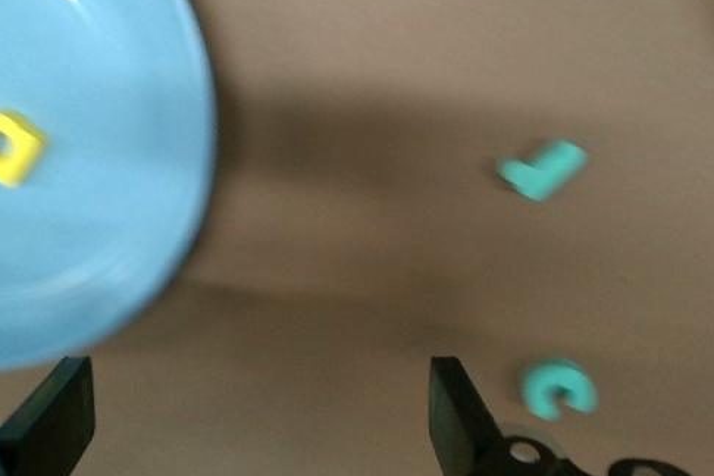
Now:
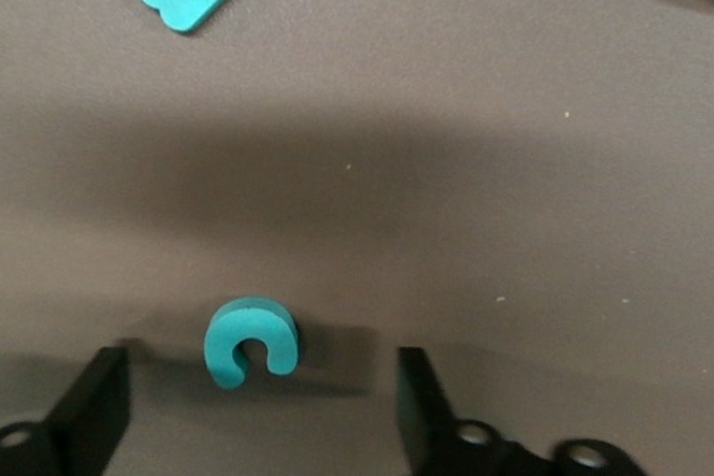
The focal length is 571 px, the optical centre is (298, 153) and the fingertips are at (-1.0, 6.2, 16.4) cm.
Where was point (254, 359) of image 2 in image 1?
[563, 399]
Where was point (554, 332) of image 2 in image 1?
out of view
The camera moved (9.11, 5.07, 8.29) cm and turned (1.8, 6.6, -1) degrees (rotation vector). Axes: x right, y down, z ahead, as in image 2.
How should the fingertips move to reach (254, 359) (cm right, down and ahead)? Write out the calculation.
Match in image 1: (563, 399)
Lens distortion: small
Without the rotation = (563, 399) rotated by (-1.8, -6.6, 1) degrees = (486, 413)
Shift in x = 486 − 254 = 232 px
Pixels from centre = 486 − 298 = 188 px
Depth = (focal length × move right − pixels from centre × move ahead) ÷ shift = (571 × 9.11 − 188 × 8.29) ÷ 232 = (5201.81 − 1558.52) ÷ 232 = 3643.29 ÷ 232 = 15.7 cm
Right of the camera = (x − centre x) × depth ÷ focal length = (254 − 298) × 15.7 ÷ 571 = -1.2 cm
Down from the camera = (y − centre y) × depth ÷ focal length = (359 − 153) × 15.7 ÷ 571 = 5.7 cm
From the fingertips = (right, down, depth) − fingertips = (-1.2, 5.7, 15.7) − (-1.0, 6.2, 16.4) = (-0.2, -0.5, -0.7) cm
Between the fingers? yes
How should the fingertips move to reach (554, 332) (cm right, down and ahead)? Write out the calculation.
Match in image 1: out of view, so can't triangulate
Depth ≈ 16.0 cm
Right of the camera = (x − centre x) × depth ÷ focal length = (554 − 298) × 16.0 ÷ 571 = 7.2 cm
Down from the camera = (y − centre y) × depth ÷ focal length = (332 − 153) × 16.0 ÷ 571 = 5.0 cm
From the fingertips = (right, down, depth) − fingertips = (7.2, 5.0, 16.0) − (-1.0, 6.2, 16.4) = (8.2, -1.2, -0.4) cm
Between the fingers? no
